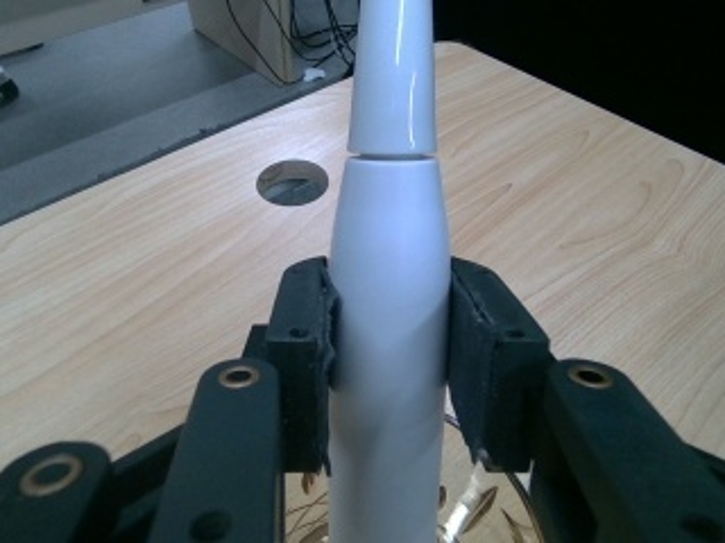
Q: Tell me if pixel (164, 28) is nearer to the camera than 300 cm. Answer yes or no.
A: yes
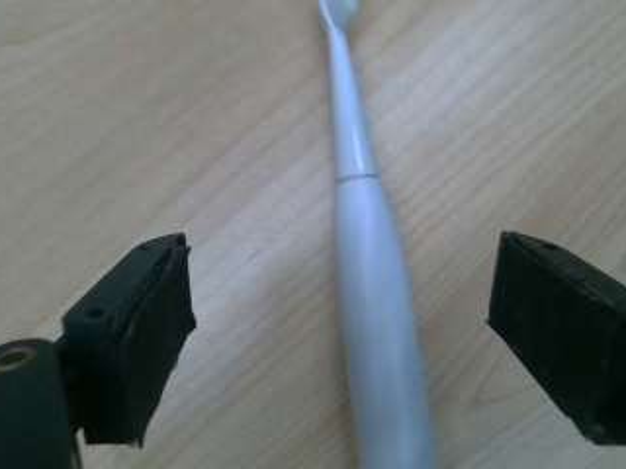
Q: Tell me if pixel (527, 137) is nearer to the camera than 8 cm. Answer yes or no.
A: no
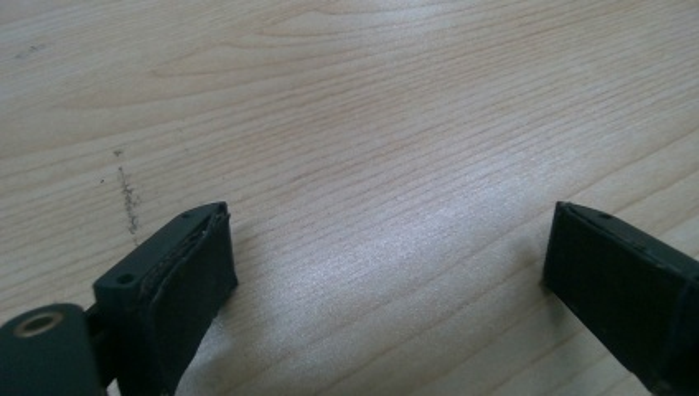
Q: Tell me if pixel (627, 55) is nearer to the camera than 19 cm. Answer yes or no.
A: yes
